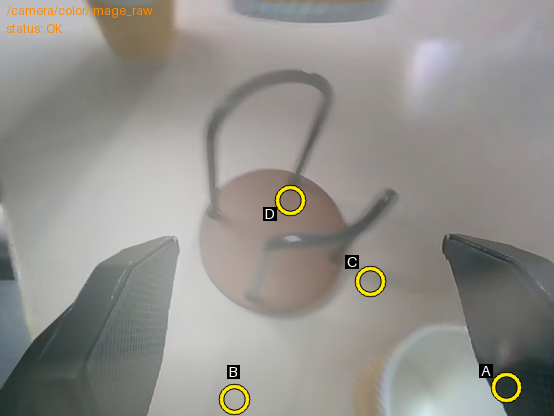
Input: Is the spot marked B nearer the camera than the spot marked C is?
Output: Yep.
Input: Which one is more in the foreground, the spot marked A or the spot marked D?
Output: The nearer one is the spot marked A.
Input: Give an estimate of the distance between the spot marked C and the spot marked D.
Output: 3.1 inches or so.
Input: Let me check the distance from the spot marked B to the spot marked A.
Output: approx 7.8 inches
